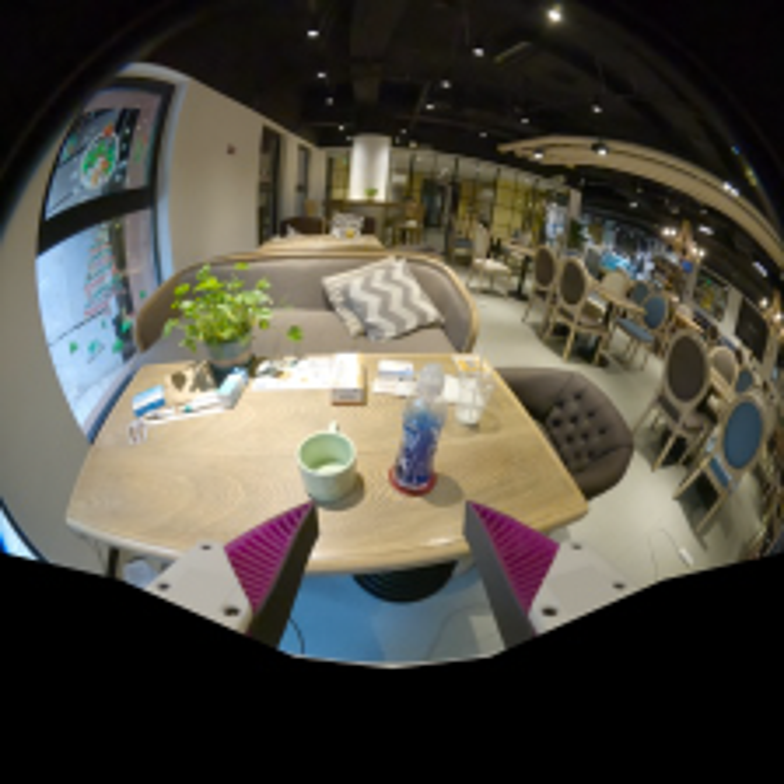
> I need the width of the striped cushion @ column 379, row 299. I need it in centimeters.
34.8 centimeters.
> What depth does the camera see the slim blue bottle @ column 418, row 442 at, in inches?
18.3 inches.
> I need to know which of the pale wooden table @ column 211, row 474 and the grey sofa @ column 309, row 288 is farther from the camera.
The grey sofa.
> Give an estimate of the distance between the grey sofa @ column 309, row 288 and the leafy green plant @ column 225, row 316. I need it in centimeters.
108.7 centimeters.
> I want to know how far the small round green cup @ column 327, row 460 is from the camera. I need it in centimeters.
55.7 centimeters.
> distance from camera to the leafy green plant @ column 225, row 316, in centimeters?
65.3 centimeters.
